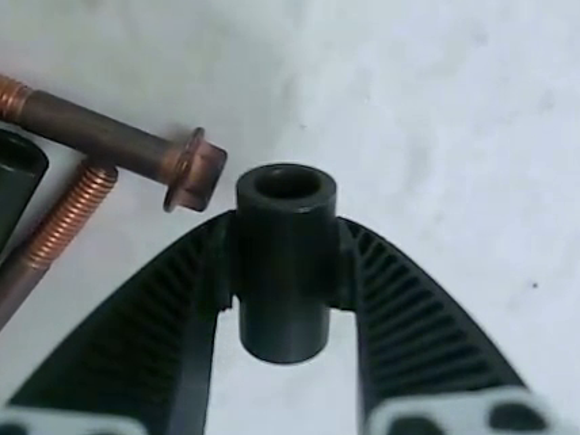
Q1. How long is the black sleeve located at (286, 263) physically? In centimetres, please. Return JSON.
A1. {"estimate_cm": 4.0}

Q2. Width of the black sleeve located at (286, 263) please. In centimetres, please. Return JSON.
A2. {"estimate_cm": 2.1}

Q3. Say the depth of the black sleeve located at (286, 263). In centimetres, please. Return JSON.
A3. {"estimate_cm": 11.5}

